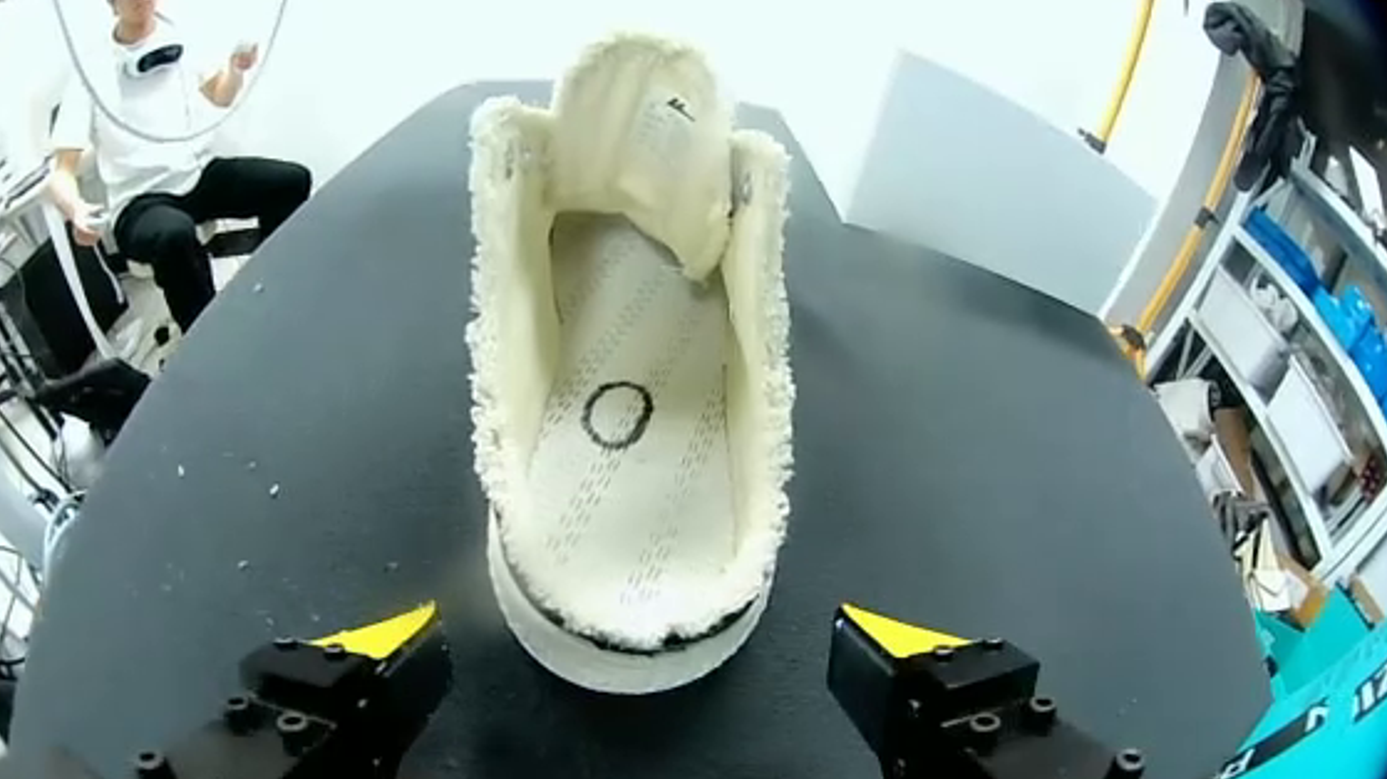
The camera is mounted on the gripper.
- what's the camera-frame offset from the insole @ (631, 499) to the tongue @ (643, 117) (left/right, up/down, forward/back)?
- 0.3 cm to the right, 13.5 cm up, 1.5 cm forward
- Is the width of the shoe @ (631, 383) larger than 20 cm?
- no
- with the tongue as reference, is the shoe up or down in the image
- down
